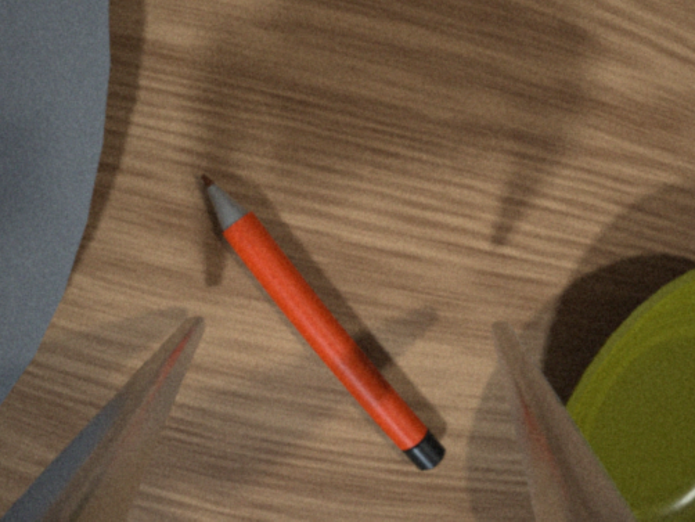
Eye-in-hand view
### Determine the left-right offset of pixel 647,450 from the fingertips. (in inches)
Roughly 3.9 inches right for pixel 647,450.

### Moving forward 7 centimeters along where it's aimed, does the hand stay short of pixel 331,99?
no

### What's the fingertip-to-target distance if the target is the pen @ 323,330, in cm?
The gap is 1.0 centimeters.

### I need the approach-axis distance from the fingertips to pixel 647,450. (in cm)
Pixel 647,450: 0.9 centimeters.

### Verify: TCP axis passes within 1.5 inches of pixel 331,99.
no

